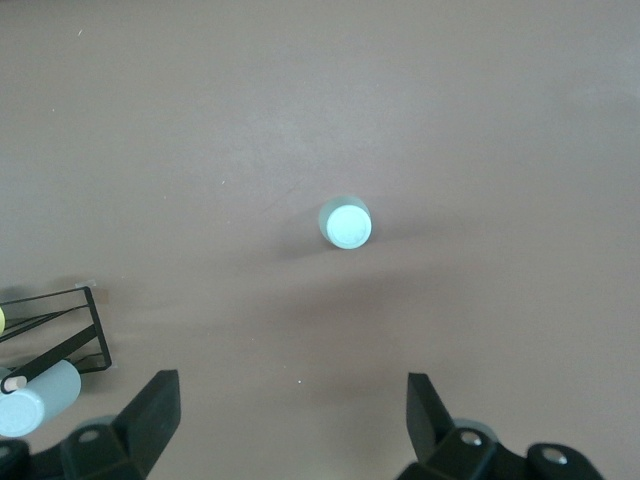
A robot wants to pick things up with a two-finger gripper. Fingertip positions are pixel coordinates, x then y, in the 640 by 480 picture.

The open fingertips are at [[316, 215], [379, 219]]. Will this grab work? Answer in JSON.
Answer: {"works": true}

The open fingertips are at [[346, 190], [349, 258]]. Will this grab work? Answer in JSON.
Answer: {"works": true}

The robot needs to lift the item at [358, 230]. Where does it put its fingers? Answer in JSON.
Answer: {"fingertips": [[323, 242], [370, 207]]}

